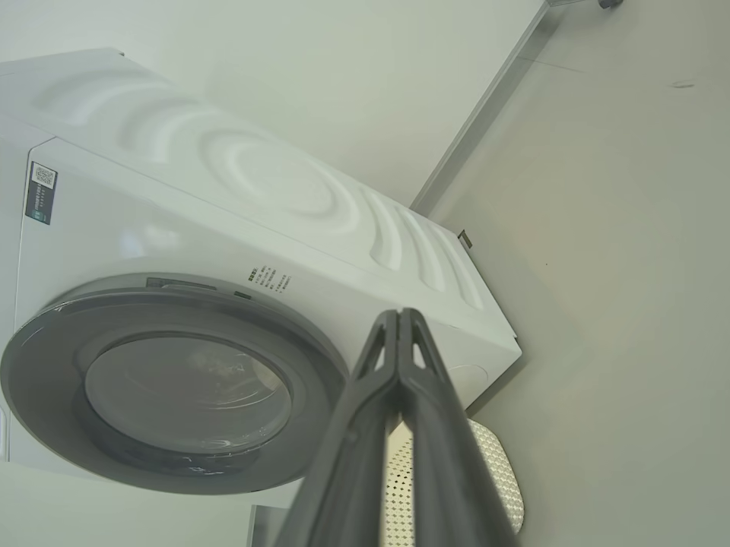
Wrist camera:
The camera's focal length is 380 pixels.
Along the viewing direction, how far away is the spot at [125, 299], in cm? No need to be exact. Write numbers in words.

forty-one centimetres

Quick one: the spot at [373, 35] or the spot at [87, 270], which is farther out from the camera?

the spot at [373, 35]

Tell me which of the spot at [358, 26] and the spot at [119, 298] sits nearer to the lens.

the spot at [119, 298]

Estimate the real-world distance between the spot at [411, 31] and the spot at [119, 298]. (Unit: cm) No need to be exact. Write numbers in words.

eighty centimetres

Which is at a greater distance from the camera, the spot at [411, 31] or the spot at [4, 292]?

the spot at [411, 31]

